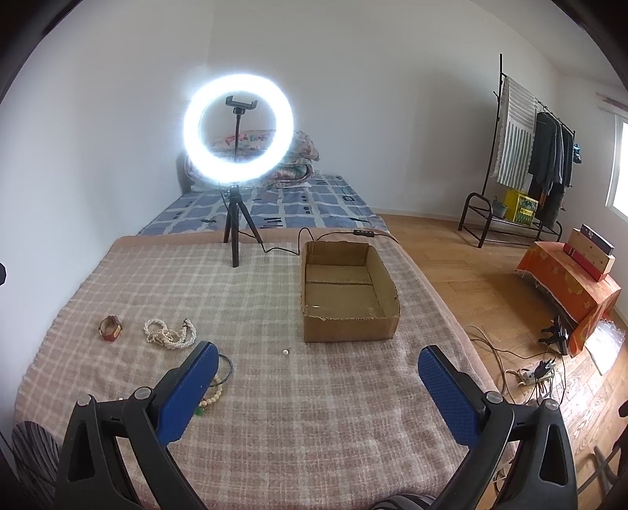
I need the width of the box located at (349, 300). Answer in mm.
Around 197 millimeters across.
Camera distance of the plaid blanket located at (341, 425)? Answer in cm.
Approximately 28.4 centimeters.
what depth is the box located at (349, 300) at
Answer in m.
0.500 meters from the camera.
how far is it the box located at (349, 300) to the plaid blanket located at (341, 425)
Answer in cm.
Roughly 26.7 centimeters in a straight line.
